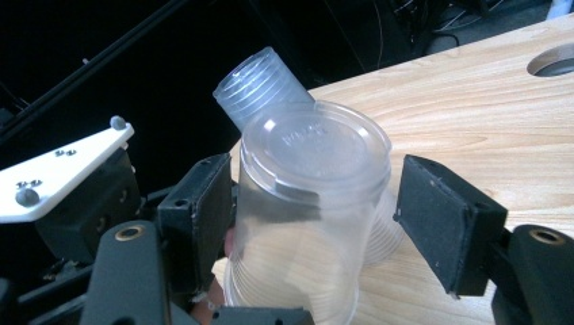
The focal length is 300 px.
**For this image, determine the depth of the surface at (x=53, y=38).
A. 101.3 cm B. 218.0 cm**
A.

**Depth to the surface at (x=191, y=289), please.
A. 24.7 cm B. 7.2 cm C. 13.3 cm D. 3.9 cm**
B.

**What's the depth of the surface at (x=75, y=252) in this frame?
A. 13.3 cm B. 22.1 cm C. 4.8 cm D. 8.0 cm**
A.

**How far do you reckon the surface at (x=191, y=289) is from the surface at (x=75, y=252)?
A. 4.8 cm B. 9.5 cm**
B.

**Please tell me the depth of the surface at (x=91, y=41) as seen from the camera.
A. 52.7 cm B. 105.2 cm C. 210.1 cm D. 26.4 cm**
B.

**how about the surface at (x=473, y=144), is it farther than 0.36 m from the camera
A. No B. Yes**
A.

